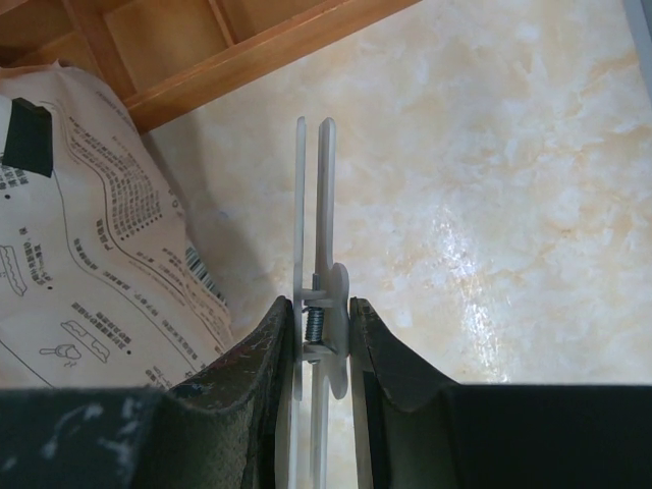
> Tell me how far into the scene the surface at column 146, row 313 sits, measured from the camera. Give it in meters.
0.219 m
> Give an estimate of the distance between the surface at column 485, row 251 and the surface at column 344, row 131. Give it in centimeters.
13.2 cm
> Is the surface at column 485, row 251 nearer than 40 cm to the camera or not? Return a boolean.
True
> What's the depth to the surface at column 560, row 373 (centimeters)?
31.3 cm
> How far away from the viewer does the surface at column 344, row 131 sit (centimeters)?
31.5 cm
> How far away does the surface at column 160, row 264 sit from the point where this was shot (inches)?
9.6 in
